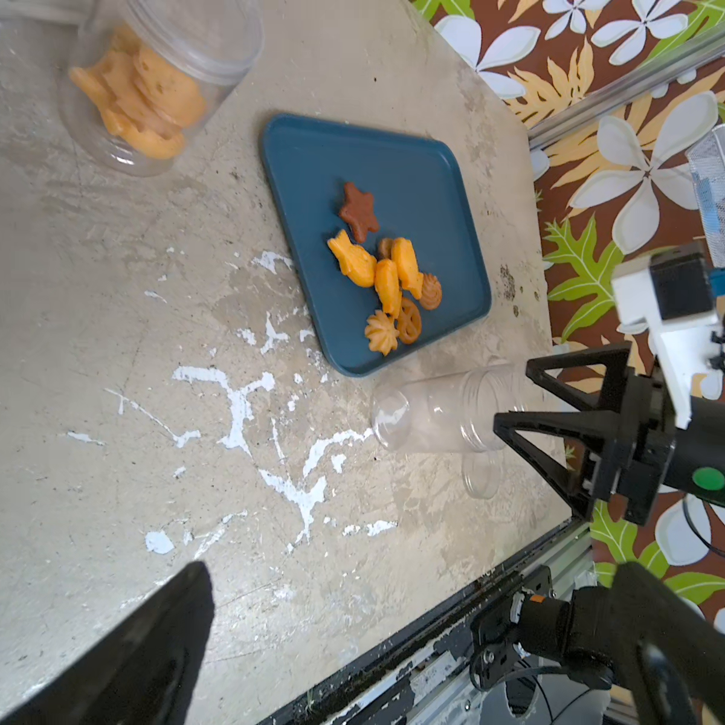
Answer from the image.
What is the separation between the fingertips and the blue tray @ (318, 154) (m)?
0.374 metres
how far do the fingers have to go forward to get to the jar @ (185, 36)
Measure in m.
0.157 metres
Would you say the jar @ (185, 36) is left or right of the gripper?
left
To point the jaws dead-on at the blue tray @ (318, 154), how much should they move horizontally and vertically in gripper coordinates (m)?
0.089 metres to the left and 0.076 metres up
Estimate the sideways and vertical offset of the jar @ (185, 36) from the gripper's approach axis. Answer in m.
0.101 metres to the left and 0.126 metres up
